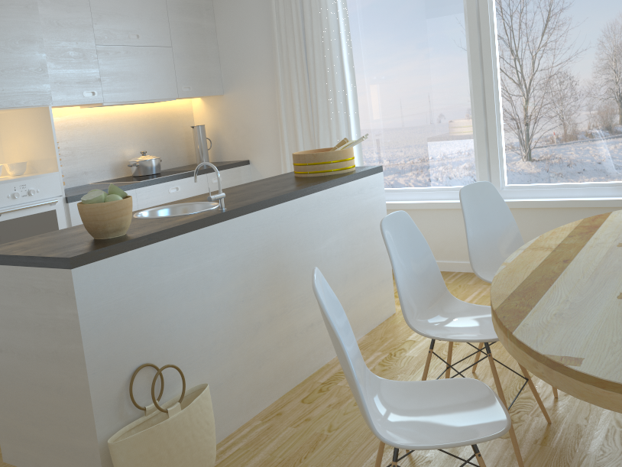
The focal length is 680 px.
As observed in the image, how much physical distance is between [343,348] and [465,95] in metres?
3.64

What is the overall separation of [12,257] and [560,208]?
3639 mm

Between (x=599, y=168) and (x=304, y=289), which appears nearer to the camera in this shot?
(x=304, y=289)

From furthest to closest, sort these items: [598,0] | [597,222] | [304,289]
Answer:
[598,0] > [304,289] > [597,222]

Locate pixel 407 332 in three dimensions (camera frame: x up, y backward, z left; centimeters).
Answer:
(-57, -400, -56)

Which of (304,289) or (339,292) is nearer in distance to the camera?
(304,289)

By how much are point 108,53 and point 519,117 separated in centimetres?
301

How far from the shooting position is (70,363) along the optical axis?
2.33 m

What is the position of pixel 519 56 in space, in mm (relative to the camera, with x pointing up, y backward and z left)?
(1240, -4720, -1459)

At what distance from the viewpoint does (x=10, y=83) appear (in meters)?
3.98

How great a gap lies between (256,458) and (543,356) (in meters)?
1.48

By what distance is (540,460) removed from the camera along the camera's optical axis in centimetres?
253

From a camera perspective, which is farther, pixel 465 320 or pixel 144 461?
pixel 465 320

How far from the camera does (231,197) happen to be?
3.38m

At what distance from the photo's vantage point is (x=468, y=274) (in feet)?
16.7

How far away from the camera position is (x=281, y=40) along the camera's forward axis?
550cm

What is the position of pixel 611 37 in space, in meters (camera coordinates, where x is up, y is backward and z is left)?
(1.28, -4.40, -1.95)

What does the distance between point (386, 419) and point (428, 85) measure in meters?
3.62

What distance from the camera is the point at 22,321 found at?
7.98 ft

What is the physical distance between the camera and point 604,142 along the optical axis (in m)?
4.56

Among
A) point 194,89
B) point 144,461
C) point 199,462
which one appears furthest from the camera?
point 194,89

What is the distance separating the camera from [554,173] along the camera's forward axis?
4.78 m

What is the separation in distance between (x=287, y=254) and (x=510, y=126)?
2345mm
